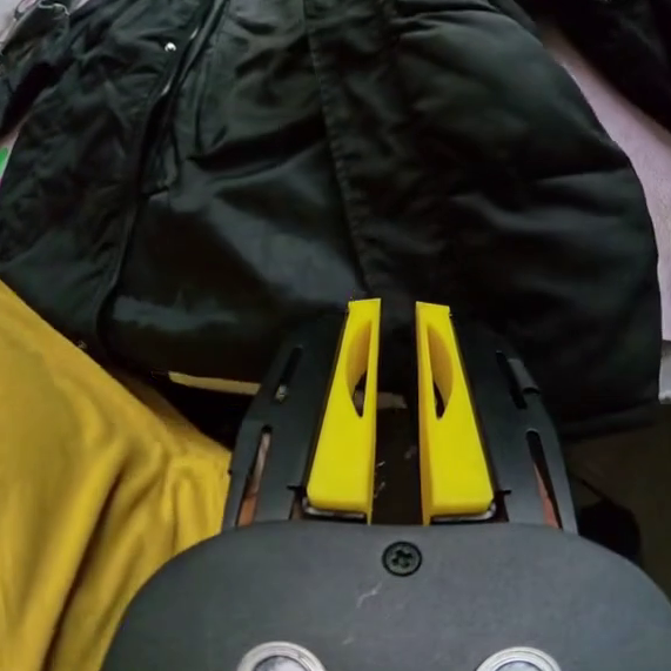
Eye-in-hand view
Operator: The point at (x=458, y=481) or the point at (x=173, y=339): which one is nearer the camera?
A) the point at (x=173, y=339)
B) the point at (x=458, y=481)
Robot: B)
Operator: distance camera the point at (x=275, y=444)
A) 7 cm
B) 14 cm
C) 27 cm
D) 52 cm
Robot: A)
Operator: For the point at (x=375, y=67) and the point at (x=233, y=168), which is farther from the camera?
A) the point at (x=375, y=67)
B) the point at (x=233, y=168)
Robot: B)
Operator: Give the depth of the point at (x=314, y=437) relative to the camera.
A) 5 cm
B) 7 cm
C) 11 cm
D) 18 cm
Robot: B)
Operator: distance camera the point at (x=149, y=277)
A) 119 cm
B) 54 cm
C) 25 cm
D) 262 cm
Robot: C)
Operator: Find the distance between the point at (x=458, y=481) and the point at (x=375, y=67).
A) 95 cm
B) 22 cm
C) 36 cm
D) 59 cm
Robot: B)
Operator: what's the real distance the point at (x=173, y=339) to the point at (x=149, y=277)
A) 9 cm
B) 6 cm
Robot: B)
